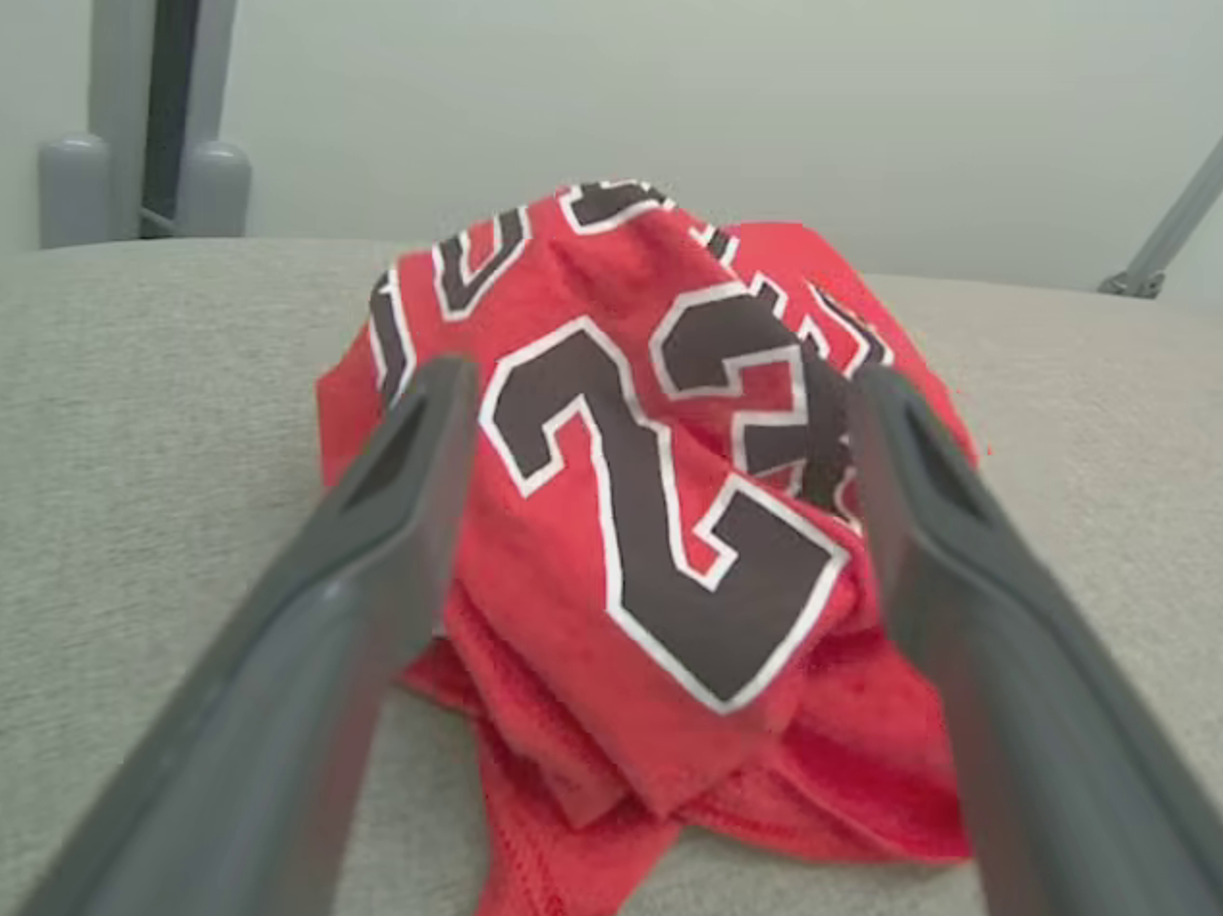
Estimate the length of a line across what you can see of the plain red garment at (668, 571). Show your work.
Real size ≈ 14.1 cm
Opposite edges: (595, 184), (717, 830)
Apparent size = √((717 − 595)² + (830 − 184)²) = 657 px
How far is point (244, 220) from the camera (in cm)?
63.0
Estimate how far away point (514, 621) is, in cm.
17.7
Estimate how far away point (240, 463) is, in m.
0.251
